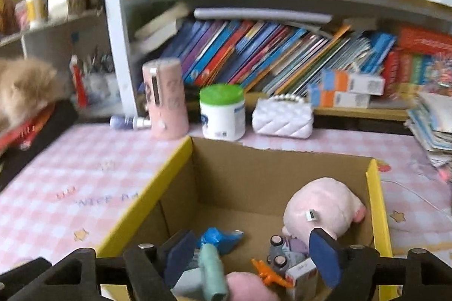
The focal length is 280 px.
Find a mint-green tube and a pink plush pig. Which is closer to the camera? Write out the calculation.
Mint-green tube: pixel (215, 287), depth ~ 23.8 cm
Pink plush pig: pixel (336, 207), depth ~ 28.4 cm
Depths: 23.8 < 28.4
Answer: mint-green tube
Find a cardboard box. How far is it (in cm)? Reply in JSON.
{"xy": [225, 185], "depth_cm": 38.8}
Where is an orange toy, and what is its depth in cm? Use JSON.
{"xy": [269, 277], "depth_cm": 26.9}
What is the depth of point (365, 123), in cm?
64.5
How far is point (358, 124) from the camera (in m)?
0.646
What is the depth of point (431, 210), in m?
0.404
